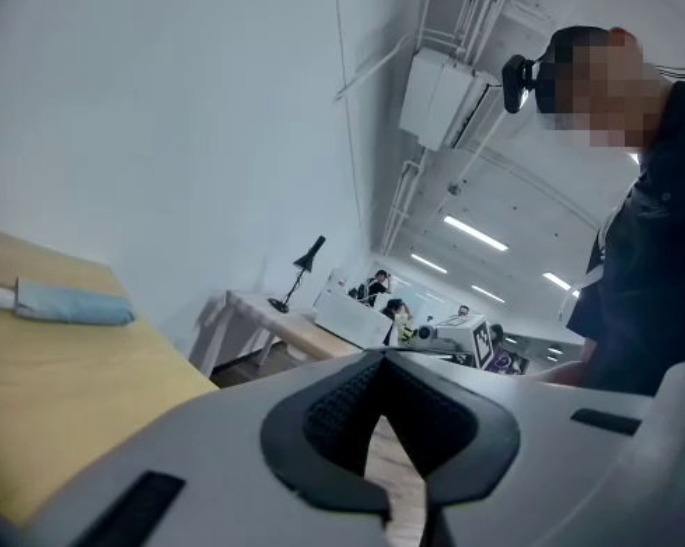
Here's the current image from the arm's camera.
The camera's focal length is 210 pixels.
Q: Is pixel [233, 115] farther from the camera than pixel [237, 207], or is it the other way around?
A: Pixel [237, 207]
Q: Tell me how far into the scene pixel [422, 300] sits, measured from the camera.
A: 4.8 m
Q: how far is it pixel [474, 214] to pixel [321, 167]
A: 3.4 m
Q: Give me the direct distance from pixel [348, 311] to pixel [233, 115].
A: 1.2 m
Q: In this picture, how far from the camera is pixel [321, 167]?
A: 1.5 m
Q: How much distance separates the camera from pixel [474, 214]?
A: 3.5 m
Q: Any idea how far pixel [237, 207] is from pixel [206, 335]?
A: 0.8 m
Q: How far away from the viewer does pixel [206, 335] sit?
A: 1.2 m
